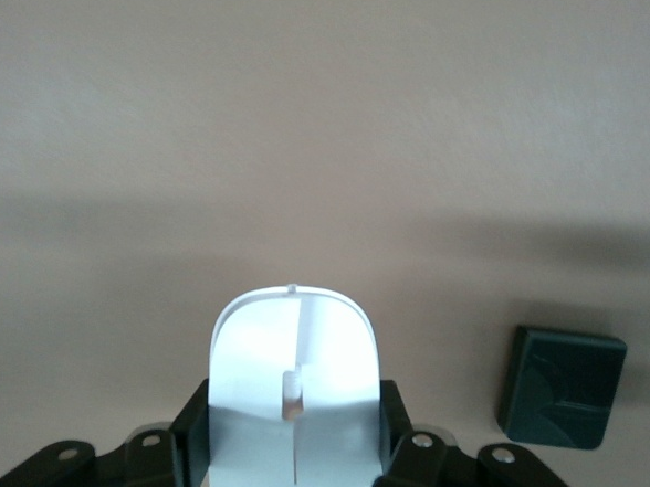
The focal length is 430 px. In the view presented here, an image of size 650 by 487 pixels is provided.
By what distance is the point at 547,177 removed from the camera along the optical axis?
28.6 cm

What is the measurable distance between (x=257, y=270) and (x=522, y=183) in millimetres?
189

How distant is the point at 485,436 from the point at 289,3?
13.03 inches

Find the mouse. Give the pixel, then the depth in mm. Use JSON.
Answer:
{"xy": [294, 409], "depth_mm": 133}

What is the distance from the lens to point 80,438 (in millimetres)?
319

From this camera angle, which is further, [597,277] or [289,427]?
[597,277]

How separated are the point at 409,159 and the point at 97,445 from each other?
1.025 ft

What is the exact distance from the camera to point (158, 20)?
272 mm

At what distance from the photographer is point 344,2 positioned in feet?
0.885

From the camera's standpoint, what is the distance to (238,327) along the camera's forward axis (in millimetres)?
132

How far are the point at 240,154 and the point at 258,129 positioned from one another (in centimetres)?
2.0

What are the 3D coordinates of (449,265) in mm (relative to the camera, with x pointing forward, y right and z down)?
(295, 86, 15)

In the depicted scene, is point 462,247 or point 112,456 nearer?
point 112,456

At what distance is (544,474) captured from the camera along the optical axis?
0.099m

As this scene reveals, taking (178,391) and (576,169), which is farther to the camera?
(178,391)

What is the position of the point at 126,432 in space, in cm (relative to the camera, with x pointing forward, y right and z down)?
(31.8, -15.0, 14.3)

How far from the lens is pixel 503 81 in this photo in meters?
0.276

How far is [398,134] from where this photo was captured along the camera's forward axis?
0.282 metres
